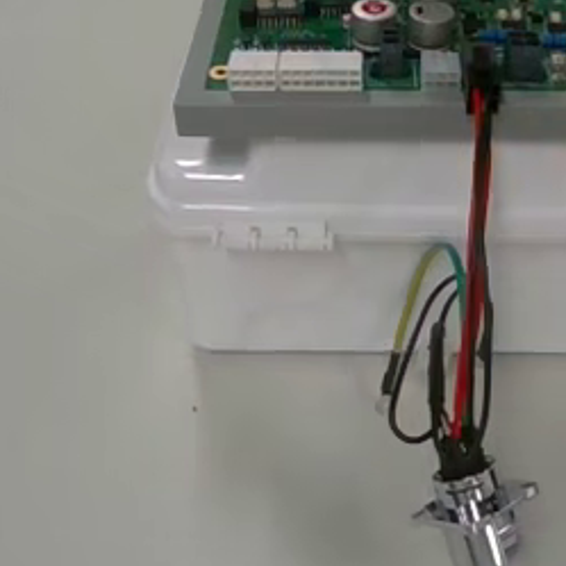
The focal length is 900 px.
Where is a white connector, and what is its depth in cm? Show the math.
Pixel: (292, 69)
Edges: (278, 71), (362, 71)
Size in the image = 362 - 278 = 84 px
Physical size ≈ 3.2 cm
Distance from the camera = focal length * physical size / size in the image = 900 * 3.2 / 84 = 34.3 cm
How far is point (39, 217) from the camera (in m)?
0.492
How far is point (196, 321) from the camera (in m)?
0.408
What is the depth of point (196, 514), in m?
0.354
